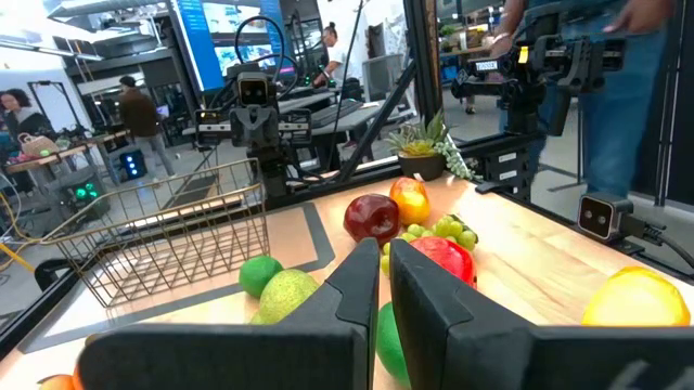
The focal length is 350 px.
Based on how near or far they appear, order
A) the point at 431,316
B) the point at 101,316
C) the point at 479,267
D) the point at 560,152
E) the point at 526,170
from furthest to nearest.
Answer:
the point at 560,152, the point at 526,170, the point at 101,316, the point at 479,267, the point at 431,316

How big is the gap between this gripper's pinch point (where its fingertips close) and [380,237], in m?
0.375

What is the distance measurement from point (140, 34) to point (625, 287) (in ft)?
20.247

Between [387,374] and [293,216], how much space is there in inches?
17.07

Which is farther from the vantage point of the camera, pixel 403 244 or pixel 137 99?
pixel 137 99

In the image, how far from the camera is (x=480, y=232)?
0.480 meters

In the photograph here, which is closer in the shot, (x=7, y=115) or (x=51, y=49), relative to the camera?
(x=7, y=115)

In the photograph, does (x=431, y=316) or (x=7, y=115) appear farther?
(x=7, y=115)

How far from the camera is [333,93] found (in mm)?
1736

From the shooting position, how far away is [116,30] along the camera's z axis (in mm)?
4868

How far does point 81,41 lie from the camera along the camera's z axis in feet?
15.772

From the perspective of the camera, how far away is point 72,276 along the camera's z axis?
0.584 m

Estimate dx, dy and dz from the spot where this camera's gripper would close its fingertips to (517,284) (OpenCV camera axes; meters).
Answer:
(0.165, 0.071, 0.255)

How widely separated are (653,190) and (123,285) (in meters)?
2.653

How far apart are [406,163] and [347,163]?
12.8 cm

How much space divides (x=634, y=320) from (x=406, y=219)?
0.997 ft

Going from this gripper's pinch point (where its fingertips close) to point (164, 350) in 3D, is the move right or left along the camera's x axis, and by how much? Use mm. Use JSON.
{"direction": "left", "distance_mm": 29}

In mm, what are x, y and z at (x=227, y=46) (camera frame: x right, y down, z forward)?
(-499, -620, 1420)

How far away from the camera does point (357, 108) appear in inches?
59.94

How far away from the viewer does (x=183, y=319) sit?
429 millimetres

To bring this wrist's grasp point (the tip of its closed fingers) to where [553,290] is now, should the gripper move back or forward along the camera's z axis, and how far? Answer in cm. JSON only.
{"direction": "forward", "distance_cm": 23.4}

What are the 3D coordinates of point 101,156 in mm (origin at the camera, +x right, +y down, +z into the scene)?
(-3537, -594, 4948)

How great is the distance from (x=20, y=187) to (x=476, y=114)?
226.54 inches

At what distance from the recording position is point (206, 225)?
73.3 cm

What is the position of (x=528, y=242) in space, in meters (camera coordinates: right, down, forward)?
(0.222, 0.055, 0.433)

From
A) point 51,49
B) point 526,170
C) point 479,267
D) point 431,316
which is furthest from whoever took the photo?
point 51,49

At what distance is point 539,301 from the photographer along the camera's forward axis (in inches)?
13.17
